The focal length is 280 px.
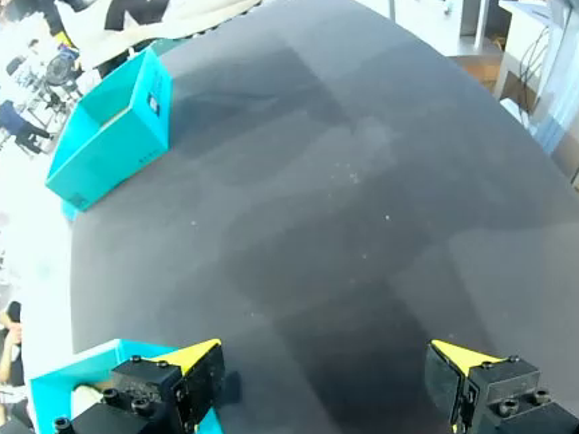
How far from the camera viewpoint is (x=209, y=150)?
0.520 metres

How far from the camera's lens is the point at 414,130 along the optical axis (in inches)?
16.39

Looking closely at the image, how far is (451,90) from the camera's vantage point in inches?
17.39

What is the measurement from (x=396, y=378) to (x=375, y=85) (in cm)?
49.8

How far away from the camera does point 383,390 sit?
264mm

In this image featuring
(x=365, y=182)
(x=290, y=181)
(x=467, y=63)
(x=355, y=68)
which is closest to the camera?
(x=365, y=182)

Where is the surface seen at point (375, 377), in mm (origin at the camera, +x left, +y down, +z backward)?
(-94, 182, -274)

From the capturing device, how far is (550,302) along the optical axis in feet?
0.781

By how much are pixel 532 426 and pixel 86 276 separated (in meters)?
0.672

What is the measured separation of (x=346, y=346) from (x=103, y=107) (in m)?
0.945

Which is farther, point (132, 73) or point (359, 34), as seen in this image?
point (132, 73)

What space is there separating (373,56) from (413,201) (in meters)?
0.385

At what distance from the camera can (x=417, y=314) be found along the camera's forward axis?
0.964 ft

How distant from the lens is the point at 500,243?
29.8 cm

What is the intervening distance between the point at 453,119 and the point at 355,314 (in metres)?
0.362

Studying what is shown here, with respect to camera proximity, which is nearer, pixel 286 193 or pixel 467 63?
pixel 286 193

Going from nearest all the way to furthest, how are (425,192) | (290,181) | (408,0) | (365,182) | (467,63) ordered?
(425,192), (365,182), (290,181), (467,63), (408,0)

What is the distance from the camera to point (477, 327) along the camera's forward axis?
26.2 cm

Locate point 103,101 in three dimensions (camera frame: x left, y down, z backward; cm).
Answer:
(60.1, -37.5, -70.9)

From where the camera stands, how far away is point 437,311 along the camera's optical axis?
0.943 ft

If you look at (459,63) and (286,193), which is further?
(459,63)

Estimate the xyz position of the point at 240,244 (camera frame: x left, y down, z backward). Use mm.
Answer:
(71, 39, -404)

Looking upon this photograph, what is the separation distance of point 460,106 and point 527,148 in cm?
14.4
